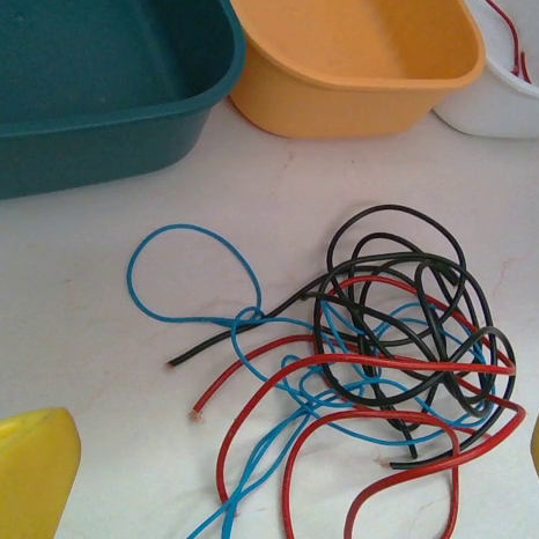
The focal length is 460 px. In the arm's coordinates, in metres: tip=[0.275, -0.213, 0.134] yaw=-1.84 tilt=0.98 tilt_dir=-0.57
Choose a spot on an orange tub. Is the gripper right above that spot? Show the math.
Orange tub: pixel (351, 59)
Where the gripper would land: (193, 462)
Error right in the image ≈ 0.085 m
Error up in the image ≈ 0.266 m
Image right, in the arm's axes = (cos(yaw), sin(yaw)) = (cos(-1.84), sin(-1.84)) = (-0.266, -0.964)
Image up, in the arm's axes = (-sin(yaw), cos(yaw)) = (0.964, -0.266)
Move = error right · image right + error up · image up = 0.085 · (-0.266, -0.964) + 0.266 · (0.964, -0.266) = (0.234, -0.153) m
Goal = tip + move = (0.275, -0.213) + (0.234, -0.153) = (0.509, -0.366) m
Distance to move = √(0.234² + (-0.153)²) = 0.280 m
Lined up (within 0.02 m)? 0.280 ≥ 0.02, so no
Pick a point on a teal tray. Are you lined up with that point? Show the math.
Teal tray: pixel (63, 85)
Where the gripper would land: (193, 462)
Error right in the image ≈ -0.087 m
Error up in the image ≈ 0.179 m
Image right, in the arm's axes = (cos(yaw), sin(yaw)) = (cos(-1.84), sin(-1.84)) = (-0.266, -0.964)
Image up, in the arm's axes = (-sin(yaw), cos(yaw)) = (0.964, -0.266)
Move = error right · image right + error up · image up = -0.087 · (-0.266, -0.964) + 0.179 · (0.964, -0.266) = (0.196, 0.036) m
Goal = tip + move = (0.275, -0.213) + (0.196, 0.036) = (0.471, -0.177) m
Distance to move = √(0.196² + 0.036²) = 0.199 m
Lined up (within 0.02 m)? 0.199 ≥ 0.02, so no
